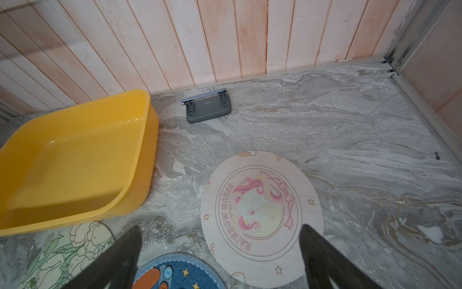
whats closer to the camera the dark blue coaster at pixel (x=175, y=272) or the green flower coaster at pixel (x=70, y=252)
the dark blue coaster

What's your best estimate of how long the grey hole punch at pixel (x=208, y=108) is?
105 millimeters

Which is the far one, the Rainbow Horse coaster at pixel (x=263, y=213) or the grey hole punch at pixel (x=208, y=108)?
the grey hole punch

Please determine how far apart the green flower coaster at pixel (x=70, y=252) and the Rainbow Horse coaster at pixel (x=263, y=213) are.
339 millimeters

